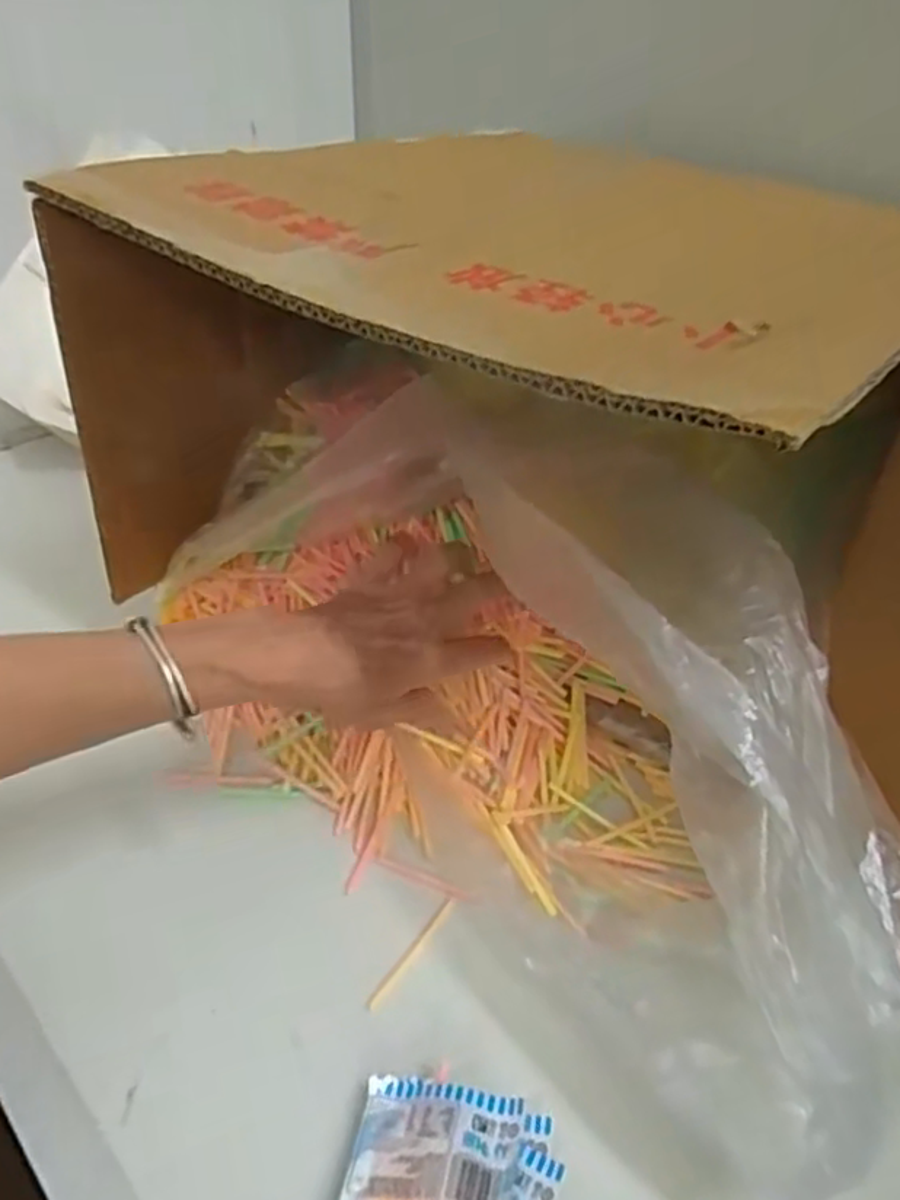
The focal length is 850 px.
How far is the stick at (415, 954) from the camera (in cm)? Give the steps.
Opposite edges: (453, 900), (368, 1010)
Actual span ≈ 6.7 cm
Apparent span = sqrt((453 - 368)^2 + (1010 - 900)^2) = 139 px
Distance from the camera = focal length * actual span / apparent span = 850 * 6.7 / 139 = 41.0 cm
